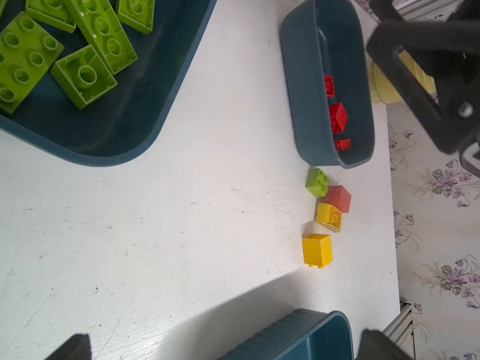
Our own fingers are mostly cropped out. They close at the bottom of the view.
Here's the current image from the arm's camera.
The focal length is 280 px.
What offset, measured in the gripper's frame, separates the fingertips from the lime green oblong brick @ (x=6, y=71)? 14.7 cm to the left, 7.0 cm up and 14.1 cm forward.
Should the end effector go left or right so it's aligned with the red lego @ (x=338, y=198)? Right.
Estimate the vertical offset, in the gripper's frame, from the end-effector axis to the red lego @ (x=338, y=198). 13.3 cm down.
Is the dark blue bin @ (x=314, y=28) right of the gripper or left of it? Right.
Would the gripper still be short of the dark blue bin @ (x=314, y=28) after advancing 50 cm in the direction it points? No.
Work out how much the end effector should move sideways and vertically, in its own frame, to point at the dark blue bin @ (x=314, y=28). 11.7 cm to the right and 10.0 cm up.
